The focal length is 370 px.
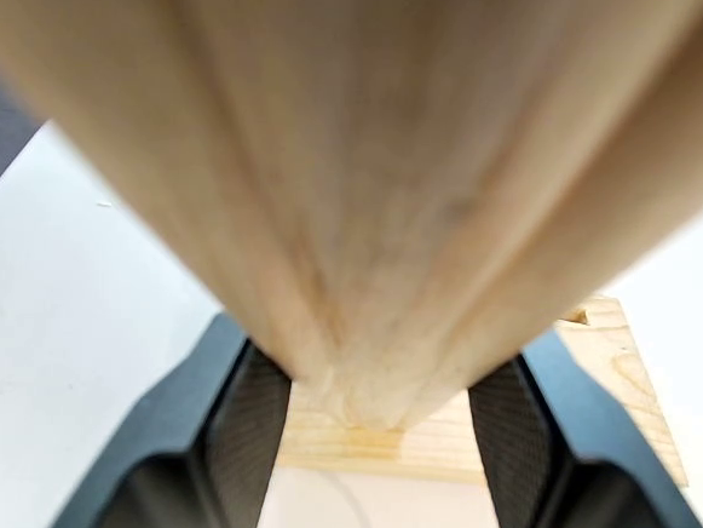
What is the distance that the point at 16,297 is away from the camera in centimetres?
21.1

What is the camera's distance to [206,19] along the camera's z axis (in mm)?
36

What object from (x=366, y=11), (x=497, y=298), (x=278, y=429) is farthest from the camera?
(x=278, y=429)

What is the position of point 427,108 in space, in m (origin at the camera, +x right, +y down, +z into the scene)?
(0.008, -0.016, 0.038)

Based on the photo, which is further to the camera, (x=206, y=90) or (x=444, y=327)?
(x=444, y=327)

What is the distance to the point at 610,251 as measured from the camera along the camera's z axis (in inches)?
1.87

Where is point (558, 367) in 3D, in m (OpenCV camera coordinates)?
(0.036, 0.018, 0.061)

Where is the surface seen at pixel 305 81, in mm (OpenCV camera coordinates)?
(-5, -18, 38)

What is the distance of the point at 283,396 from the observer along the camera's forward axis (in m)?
0.079

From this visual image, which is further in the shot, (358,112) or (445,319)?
(445,319)

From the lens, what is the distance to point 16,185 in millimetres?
256

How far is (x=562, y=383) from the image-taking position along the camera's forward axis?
0.059 meters

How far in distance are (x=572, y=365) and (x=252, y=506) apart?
0.065 meters

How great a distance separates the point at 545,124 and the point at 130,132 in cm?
4.5

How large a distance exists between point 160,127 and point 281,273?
2.4 centimetres

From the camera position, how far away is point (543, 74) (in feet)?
0.117

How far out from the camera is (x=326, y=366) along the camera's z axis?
0.073 meters

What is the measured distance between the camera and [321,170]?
4.4cm

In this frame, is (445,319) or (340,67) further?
(445,319)

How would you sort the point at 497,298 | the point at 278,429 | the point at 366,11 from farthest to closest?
the point at 278,429 → the point at 497,298 → the point at 366,11

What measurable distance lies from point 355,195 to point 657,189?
35 mm
